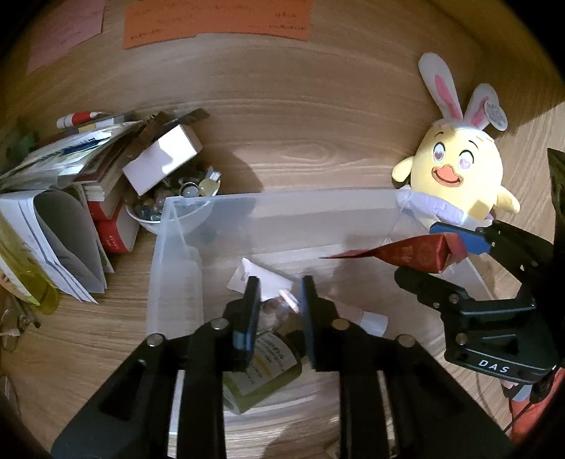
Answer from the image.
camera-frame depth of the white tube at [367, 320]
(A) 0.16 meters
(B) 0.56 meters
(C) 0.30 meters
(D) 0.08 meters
(A) 0.16 meters

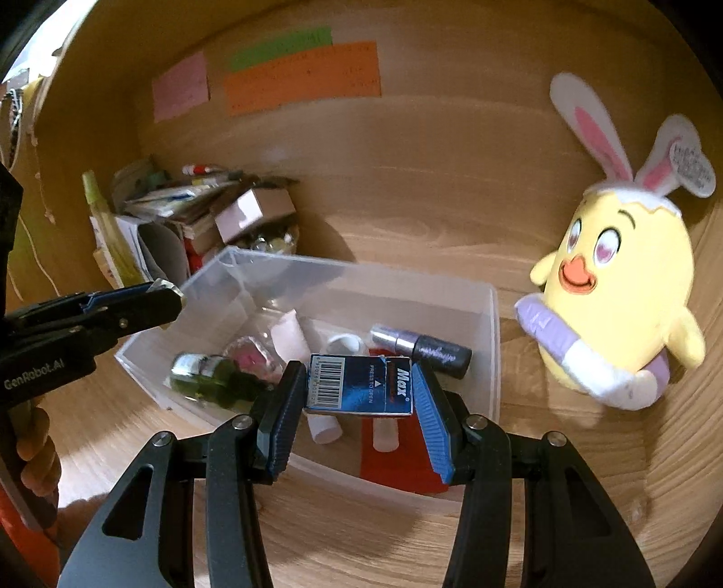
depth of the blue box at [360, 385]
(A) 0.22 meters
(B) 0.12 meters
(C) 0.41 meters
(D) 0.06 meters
(B) 0.12 meters

